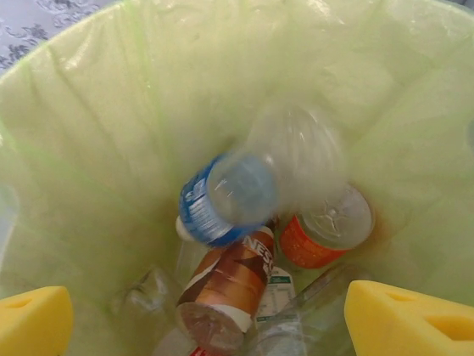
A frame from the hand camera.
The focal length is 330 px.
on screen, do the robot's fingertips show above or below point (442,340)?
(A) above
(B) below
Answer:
A
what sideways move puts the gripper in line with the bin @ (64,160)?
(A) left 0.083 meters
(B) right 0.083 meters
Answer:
A
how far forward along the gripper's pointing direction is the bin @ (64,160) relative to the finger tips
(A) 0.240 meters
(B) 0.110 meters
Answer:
B
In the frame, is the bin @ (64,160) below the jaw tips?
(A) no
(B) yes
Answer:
A
